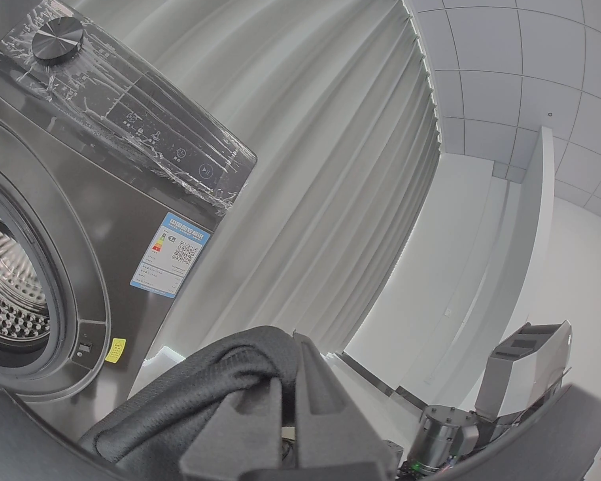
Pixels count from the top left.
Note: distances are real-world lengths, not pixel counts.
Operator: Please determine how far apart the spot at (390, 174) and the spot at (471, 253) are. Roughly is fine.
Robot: I'd say 1.4 m.
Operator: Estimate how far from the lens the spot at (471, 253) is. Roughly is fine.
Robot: 1.9 m or so.
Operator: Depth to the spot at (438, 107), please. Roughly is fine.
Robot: Somewhere near 1.8 m.
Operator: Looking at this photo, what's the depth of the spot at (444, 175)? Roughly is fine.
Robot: About 2.3 m from the camera.
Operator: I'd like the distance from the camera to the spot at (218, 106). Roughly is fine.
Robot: The depth is 0.6 m.
